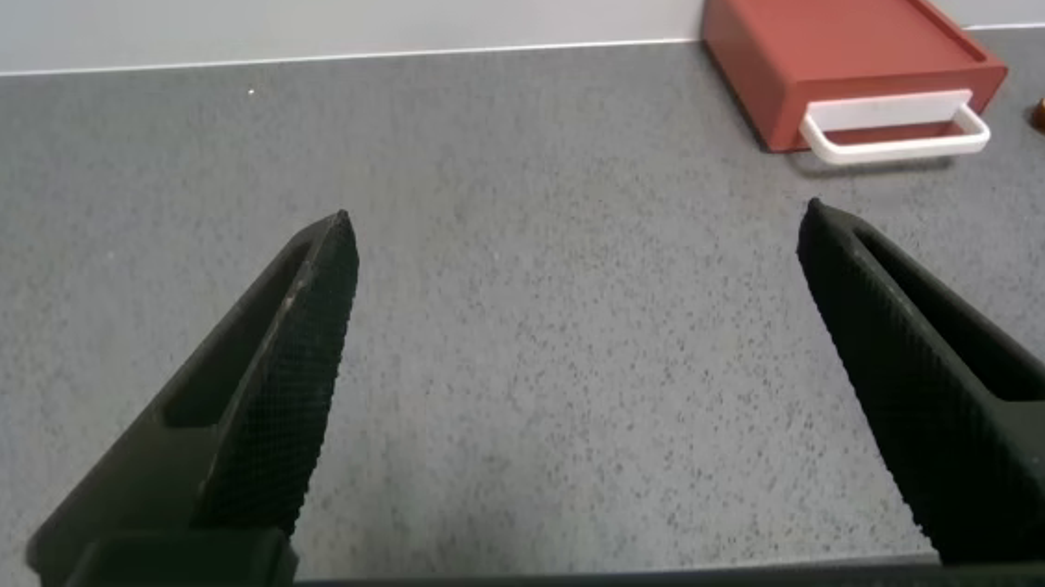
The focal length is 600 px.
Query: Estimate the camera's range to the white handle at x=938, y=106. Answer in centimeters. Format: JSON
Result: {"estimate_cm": 52.5}
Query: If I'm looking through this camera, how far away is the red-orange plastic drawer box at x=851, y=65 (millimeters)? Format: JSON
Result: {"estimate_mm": 523}
